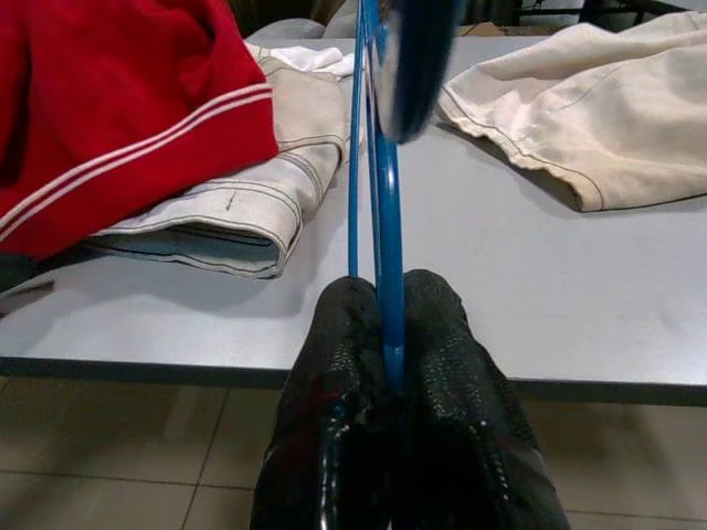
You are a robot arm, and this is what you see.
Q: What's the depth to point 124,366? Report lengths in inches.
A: approx. 8.4 inches
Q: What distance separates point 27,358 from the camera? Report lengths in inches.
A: approx. 8.5 inches
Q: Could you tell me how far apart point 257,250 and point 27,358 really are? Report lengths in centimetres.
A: approx. 12.3 centimetres
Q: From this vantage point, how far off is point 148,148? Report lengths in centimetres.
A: approx. 25.5 centimetres
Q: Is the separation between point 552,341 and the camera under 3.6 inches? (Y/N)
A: N
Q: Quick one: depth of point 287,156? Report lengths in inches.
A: approx. 11.3 inches
